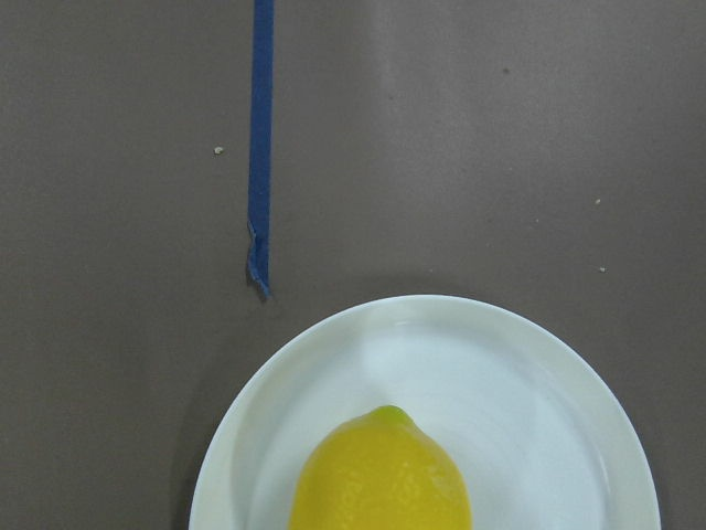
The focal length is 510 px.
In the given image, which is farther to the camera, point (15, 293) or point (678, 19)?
point (678, 19)

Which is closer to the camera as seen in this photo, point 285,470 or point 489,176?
point 285,470

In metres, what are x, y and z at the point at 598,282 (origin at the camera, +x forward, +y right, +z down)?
(0.238, 0.114, 0.007)

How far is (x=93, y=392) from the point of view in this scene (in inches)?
8.48

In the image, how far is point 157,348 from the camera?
220 mm

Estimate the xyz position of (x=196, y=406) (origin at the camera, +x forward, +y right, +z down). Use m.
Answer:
(0.217, -0.066, 0.059)

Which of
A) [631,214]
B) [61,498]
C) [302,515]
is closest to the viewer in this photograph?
[302,515]

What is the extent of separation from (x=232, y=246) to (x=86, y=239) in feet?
0.208

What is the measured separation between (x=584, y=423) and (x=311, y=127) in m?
0.178

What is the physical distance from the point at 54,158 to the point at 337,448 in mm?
178

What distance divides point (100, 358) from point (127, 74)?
5.11 inches

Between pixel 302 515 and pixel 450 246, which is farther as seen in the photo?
pixel 450 246

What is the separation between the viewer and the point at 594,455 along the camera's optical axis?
0.715 feet

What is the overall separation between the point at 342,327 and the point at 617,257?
135 millimetres

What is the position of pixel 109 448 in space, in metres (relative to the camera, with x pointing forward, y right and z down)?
(0.213, -0.101, 0.076)

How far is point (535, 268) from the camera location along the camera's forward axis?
9.31 inches

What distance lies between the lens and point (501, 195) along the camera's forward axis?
0.241 metres

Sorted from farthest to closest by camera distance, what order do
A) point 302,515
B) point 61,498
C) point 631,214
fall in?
point 631,214 > point 61,498 > point 302,515

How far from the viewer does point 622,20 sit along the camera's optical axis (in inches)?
10.25

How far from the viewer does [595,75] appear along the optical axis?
25.4cm

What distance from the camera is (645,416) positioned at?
0.754 ft

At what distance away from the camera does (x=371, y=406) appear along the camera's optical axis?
0.218 metres

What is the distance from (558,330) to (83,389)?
0.209 m
